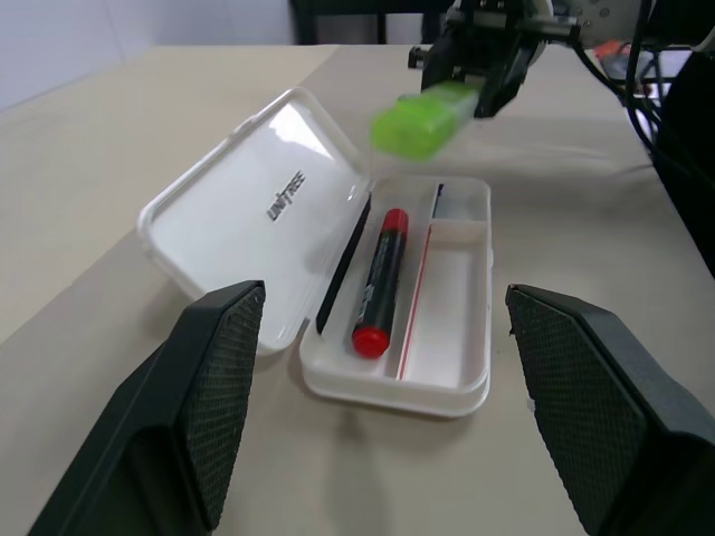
<question>Which is further into the scene, the spot at [461, 440] or the spot at [470, 61]?</question>
<answer>The spot at [470, 61] sits farther back.</answer>
<question>From the camera, how far is the spot at [629, 369]?</question>
<answer>Maybe 6.4 centimeters.</answer>
<question>dist the spot at [575, 413] to the spot at [95, 331]?</question>
<answer>About 26.1 centimeters.</answer>
<question>Which has the lower depth value, the spot at [316, 408] or the spot at [432, 317]?</question>
<answer>The spot at [316, 408] is closer to the camera.</answer>
